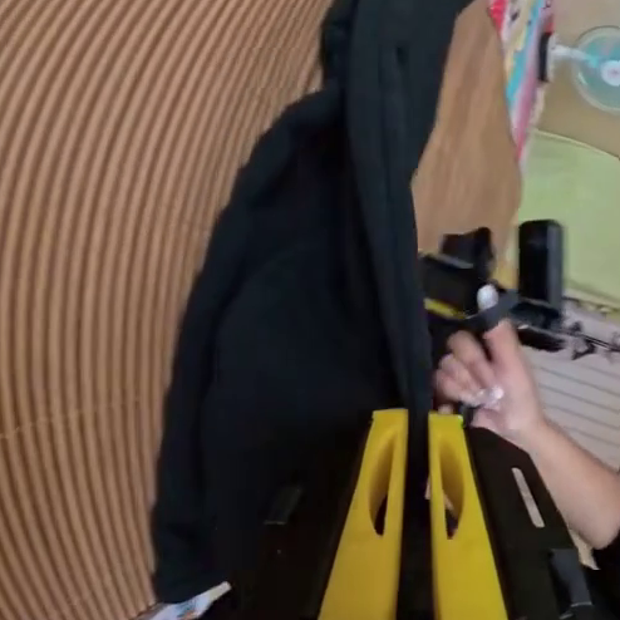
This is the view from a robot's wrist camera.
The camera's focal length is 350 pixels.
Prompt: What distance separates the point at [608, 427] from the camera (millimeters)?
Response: The depth is 2009 mm.

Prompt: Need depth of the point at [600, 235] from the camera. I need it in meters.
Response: Roughly 1.890 m.

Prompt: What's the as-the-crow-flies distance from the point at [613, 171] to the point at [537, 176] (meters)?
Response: 0.540 m

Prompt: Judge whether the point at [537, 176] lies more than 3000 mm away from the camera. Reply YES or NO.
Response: NO

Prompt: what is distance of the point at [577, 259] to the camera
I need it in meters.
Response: Approximately 1.972 m.

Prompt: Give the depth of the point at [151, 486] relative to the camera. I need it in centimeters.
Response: 22.6 cm, roughly.

